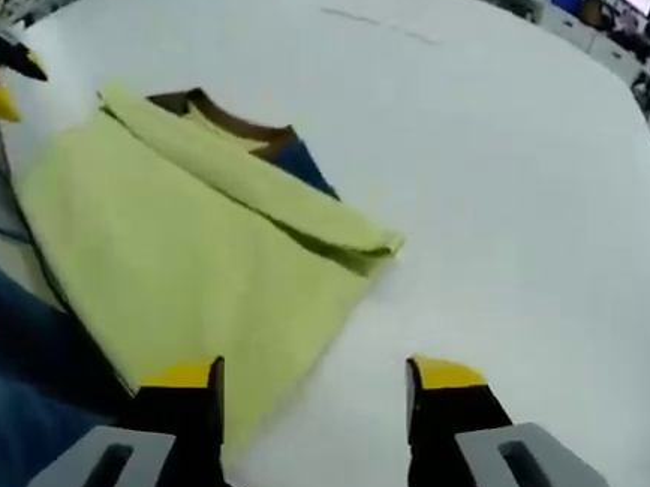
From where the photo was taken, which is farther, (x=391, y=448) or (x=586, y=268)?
(x=586, y=268)

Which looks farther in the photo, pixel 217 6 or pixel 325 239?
pixel 217 6

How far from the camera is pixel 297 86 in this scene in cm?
31.1

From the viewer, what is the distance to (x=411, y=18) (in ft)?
1.571

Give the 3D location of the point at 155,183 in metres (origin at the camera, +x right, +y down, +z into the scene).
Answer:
(-0.133, -0.045, 0.221)

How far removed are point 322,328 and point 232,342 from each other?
0.049 m

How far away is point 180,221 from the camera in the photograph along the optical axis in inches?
7.97

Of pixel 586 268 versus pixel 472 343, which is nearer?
pixel 472 343

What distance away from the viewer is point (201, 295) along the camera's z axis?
174 mm

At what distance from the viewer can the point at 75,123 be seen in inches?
10.87

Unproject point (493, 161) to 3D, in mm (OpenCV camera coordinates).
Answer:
(160, -75, 263)

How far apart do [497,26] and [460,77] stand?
1.399 ft

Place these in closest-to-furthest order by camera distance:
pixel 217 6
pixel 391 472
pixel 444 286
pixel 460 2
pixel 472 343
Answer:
pixel 391 472, pixel 472 343, pixel 444 286, pixel 217 6, pixel 460 2

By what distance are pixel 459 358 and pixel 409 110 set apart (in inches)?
9.50

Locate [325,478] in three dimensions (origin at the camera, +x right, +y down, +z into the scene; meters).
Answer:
(0.002, 0.121, 0.130)

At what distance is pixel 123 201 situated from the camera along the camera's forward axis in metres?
0.209

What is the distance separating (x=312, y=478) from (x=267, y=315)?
95 mm

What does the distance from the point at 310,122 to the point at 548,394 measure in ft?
0.958

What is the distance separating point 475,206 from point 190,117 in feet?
0.886

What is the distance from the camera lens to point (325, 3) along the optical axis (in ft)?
1.649

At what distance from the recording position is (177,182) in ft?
0.729

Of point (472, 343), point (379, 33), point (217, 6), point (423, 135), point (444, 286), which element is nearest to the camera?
point (472, 343)

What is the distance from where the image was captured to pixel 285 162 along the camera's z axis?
238 millimetres
